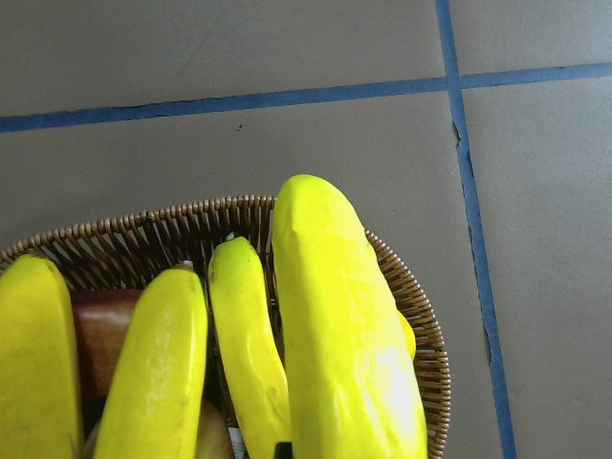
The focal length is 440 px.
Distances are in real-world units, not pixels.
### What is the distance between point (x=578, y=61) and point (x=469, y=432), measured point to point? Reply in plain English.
The real-world distance between point (x=578, y=61) and point (x=469, y=432) is approximately 28.9 centimeters.

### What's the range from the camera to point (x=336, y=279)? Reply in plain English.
From the viewpoint of this photo, point (x=336, y=279) is 13.8 centimeters away.

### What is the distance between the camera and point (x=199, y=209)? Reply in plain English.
Point (x=199, y=209) sits 25.3 centimeters from the camera.

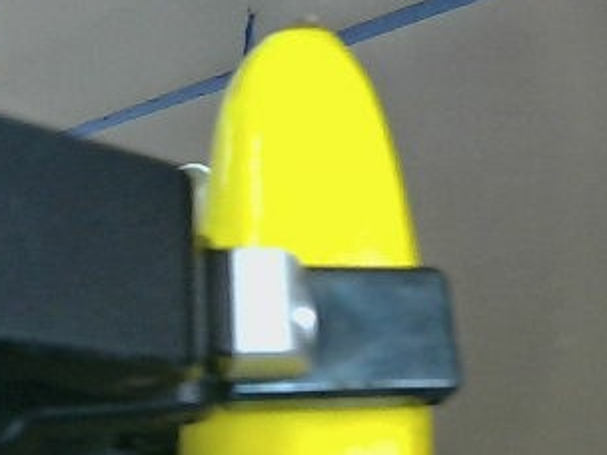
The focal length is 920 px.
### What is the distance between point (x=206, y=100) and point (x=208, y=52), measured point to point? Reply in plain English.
The real-world distance between point (x=206, y=100) and point (x=208, y=52) is approximately 3.1 centimeters.

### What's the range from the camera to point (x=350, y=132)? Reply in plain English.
From the viewpoint of this photo, point (x=350, y=132) is 12.8 centimeters away.

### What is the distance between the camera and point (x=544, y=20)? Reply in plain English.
Point (x=544, y=20) sits 40.9 centimeters from the camera.

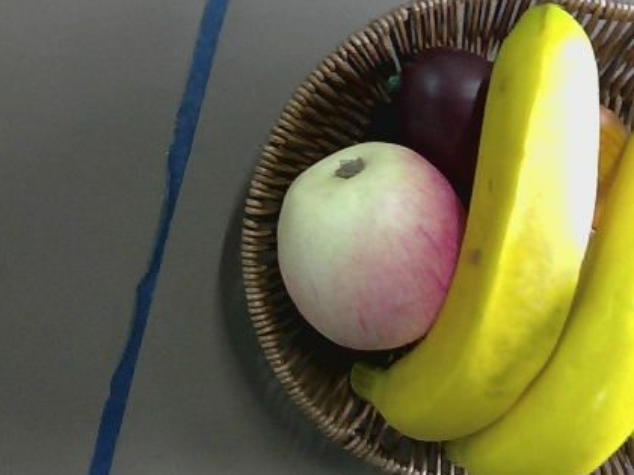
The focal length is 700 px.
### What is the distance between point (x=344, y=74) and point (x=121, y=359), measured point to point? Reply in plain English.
The real-world distance between point (x=344, y=74) and point (x=121, y=359) is approximately 17.8 centimeters.

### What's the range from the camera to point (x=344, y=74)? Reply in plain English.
From the viewpoint of this photo, point (x=344, y=74) is 29.9 centimeters away.

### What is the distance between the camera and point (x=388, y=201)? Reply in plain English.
Point (x=388, y=201) sits 25.9 centimeters from the camera.

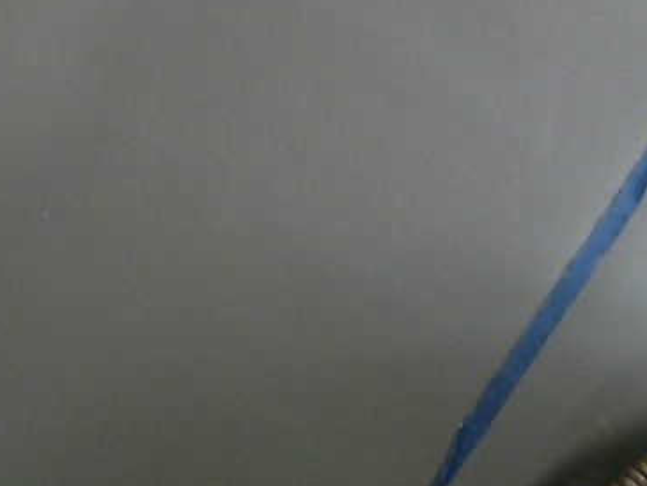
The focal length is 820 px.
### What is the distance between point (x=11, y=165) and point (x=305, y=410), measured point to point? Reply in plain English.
The real-world distance between point (x=11, y=165) and point (x=305, y=410) is approximately 14.8 centimeters.

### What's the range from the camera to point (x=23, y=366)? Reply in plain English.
From the viewpoint of this photo, point (x=23, y=366) is 31.9 centimeters away.

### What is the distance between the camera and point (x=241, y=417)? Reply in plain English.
Point (x=241, y=417) sits 32.6 centimeters from the camera.

